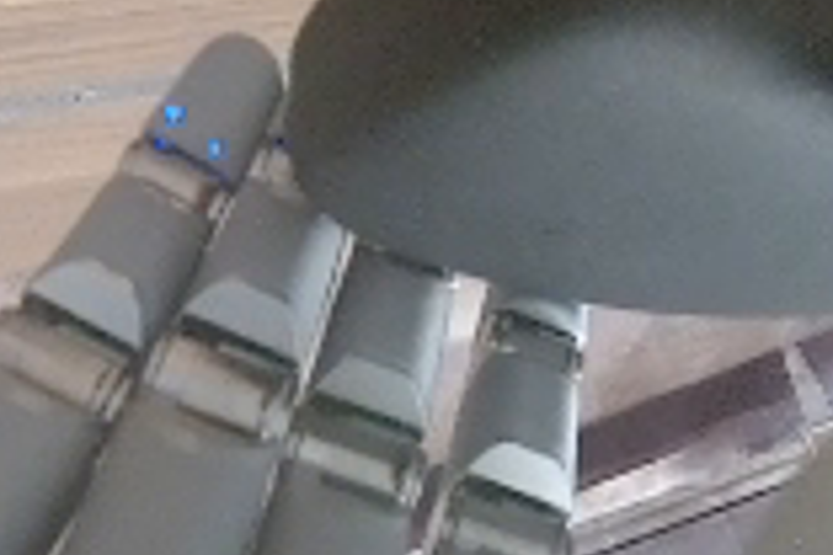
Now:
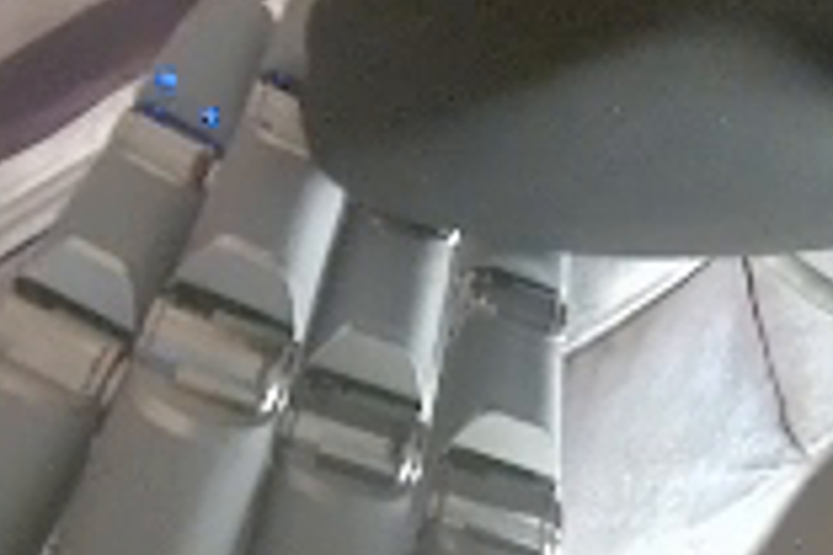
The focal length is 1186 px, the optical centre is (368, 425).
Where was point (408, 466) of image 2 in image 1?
moved
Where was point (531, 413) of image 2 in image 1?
moved
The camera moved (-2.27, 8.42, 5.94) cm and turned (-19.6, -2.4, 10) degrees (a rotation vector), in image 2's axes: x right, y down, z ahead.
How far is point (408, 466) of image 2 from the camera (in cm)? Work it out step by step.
Same point in image 1: it moved, so can't triangulate
Estimated depth ≈ 12.7 cm
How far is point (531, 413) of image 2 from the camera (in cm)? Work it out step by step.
Same point in image 1: it moved, so can't triangulate
Estimated depth ≈ 13.7 cm
